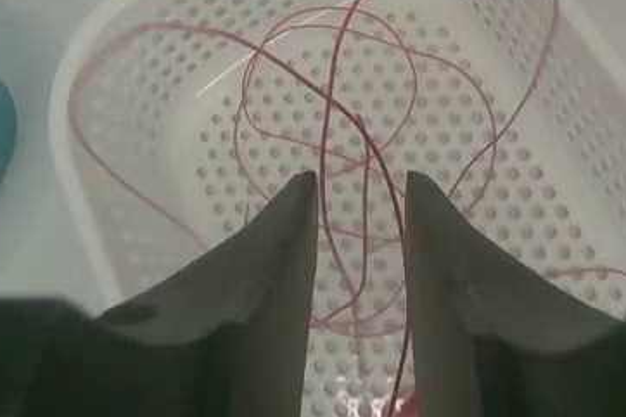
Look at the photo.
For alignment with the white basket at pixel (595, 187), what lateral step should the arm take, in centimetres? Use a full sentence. The horizontal offset in the image from the tool tip to the white basket at pixel (595, 187) is 12.1 cm right.
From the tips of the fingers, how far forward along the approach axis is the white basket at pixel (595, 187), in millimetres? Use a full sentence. Along the gripper's pointing direction, the white basket at pixel (595, 187) lies ahead of the fingertips by 113 mm.
